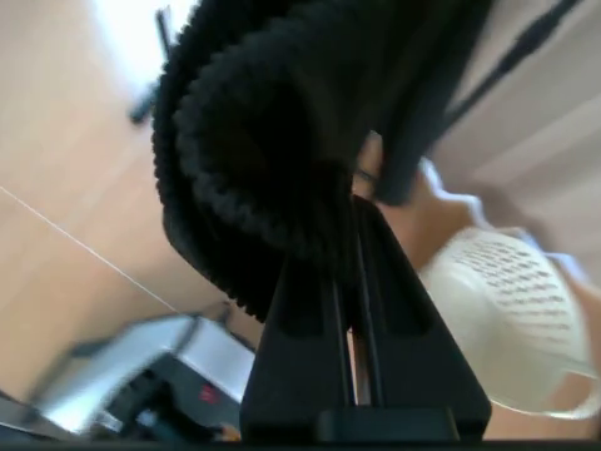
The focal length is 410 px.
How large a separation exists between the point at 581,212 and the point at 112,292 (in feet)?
4.239

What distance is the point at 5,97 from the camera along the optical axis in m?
1.185

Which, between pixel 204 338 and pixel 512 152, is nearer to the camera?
pixel 204 338

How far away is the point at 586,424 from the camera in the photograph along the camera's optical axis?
4.088 feet

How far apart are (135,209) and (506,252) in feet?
3.424

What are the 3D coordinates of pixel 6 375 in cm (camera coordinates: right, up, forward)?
(-76.7, -39.1, 106.2)

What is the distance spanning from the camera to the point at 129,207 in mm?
1218

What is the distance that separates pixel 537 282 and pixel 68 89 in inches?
56.93

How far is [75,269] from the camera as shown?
3.783 feet

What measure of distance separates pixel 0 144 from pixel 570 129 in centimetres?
146.0

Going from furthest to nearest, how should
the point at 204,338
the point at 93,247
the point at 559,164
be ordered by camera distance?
the point at 93,247 > the point at 559,164 > the point at 204,338

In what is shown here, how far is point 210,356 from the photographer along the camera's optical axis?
30.93 inches

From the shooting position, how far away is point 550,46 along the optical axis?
0.750 metres

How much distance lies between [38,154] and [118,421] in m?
0.821

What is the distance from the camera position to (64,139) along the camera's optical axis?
1.202 meters

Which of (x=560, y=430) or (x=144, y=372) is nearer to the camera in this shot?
(x=144, y=372)

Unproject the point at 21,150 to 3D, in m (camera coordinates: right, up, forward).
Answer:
(-0.802, 0.215, 1.171)

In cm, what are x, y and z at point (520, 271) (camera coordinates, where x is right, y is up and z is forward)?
(58.8, -12.2, 107.7)

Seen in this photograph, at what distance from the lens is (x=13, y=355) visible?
1.076 metres

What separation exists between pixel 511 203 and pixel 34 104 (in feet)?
4.703

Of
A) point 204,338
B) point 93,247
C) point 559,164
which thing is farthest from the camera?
point 93,247

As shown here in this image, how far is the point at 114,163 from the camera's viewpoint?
48.27 inches

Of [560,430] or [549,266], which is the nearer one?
[549,266]
